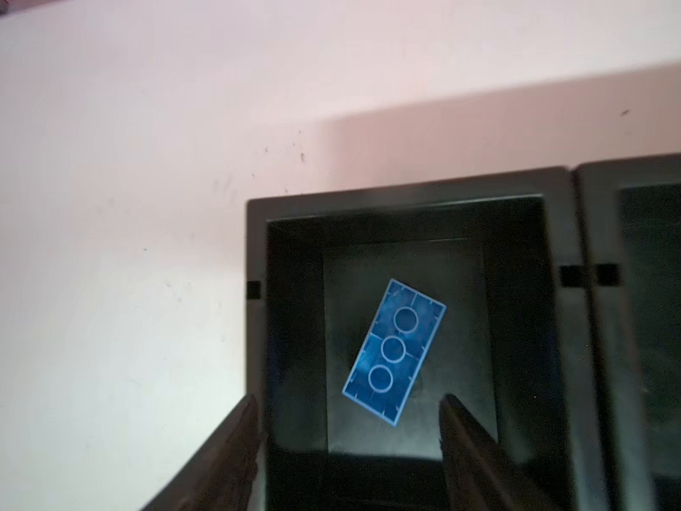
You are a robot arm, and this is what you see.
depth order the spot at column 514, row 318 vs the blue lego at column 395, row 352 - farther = blue lego at column 395, row 352
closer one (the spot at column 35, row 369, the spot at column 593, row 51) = spot at column 593, row 51
